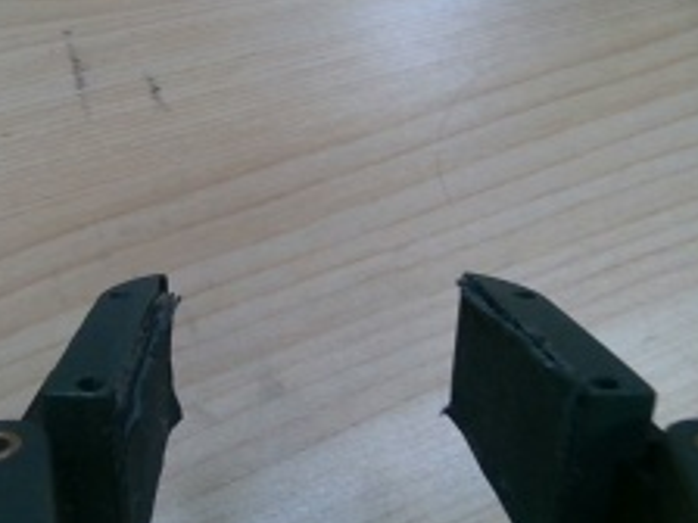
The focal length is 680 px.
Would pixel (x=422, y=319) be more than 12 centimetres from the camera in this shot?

yes

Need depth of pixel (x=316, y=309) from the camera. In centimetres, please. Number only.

16.0

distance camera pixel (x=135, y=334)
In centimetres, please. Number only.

8.3

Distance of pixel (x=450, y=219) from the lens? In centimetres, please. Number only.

17.9

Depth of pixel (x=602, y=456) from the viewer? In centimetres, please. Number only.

7.6

